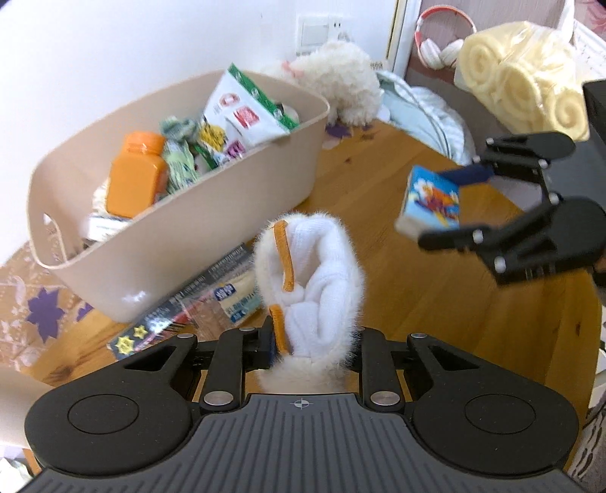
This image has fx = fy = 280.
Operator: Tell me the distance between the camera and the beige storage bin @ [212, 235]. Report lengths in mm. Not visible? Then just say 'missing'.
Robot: 239 millimetres
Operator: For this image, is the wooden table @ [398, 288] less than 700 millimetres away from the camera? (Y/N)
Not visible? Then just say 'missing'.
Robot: Y
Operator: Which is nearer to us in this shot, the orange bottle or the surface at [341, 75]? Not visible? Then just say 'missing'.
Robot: the orange bottle
